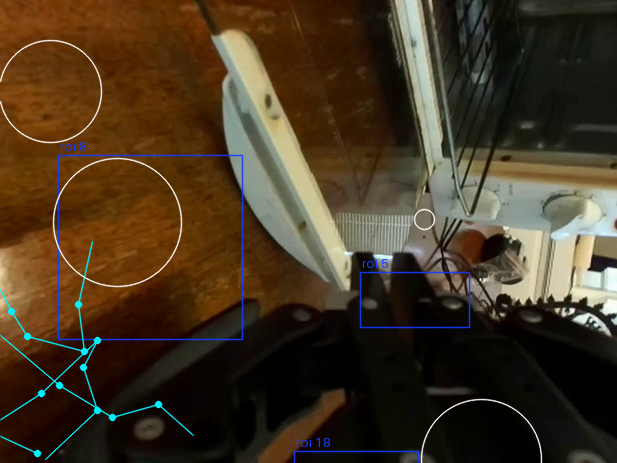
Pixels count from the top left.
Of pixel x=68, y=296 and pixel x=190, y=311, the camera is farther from pixel x=190, y=311.
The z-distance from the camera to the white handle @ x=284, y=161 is 20.6 cm.
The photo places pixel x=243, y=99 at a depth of 18.8 cm.
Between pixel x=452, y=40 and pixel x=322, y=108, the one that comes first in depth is pixel x=322, y=108.
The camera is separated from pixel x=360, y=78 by 33.9 cm.
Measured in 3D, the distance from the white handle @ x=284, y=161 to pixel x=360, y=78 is 16.2 cm.
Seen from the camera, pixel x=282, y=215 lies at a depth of 24.4 cm.
